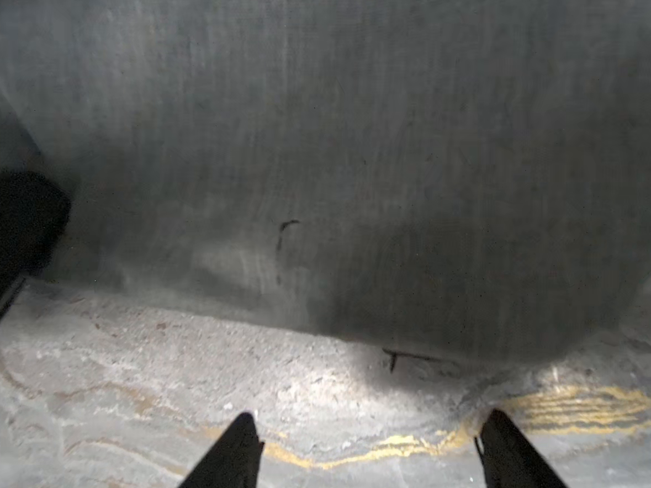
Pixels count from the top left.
Please report the distance between the lens and the spot at x=117, y=458. Give it in mm. -> ~181 mm
what is distance between the spot at x=192, y=35 and the spot at x=136, y=361
Give it in mm. -> ~127 mm
What's the z-distance of the spot at x=136, y=361 from the camera? Give it in mm. -> ~173 mm
how far the spot at x=170, y=95 from the spot at x=117, y=458
Give it in mm. -> ~151 mm
Say the depth of the spot at x=257, y=165. Give it in mm. -> ~112 mm
What distance separates the spot at x=609, y=374 from the camera? Give it in mm. -> ~108 mm
